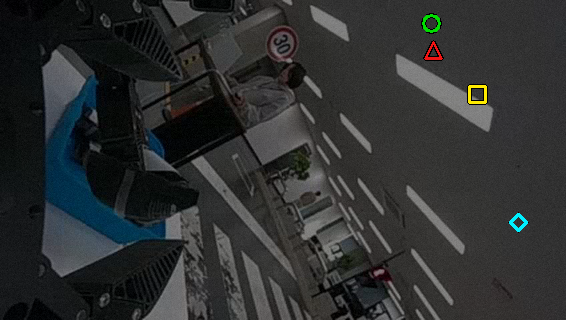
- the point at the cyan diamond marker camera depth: 2.66 m
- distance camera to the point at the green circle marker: 2.54 m
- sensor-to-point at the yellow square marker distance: 2.40 m
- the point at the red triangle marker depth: 2.68 m
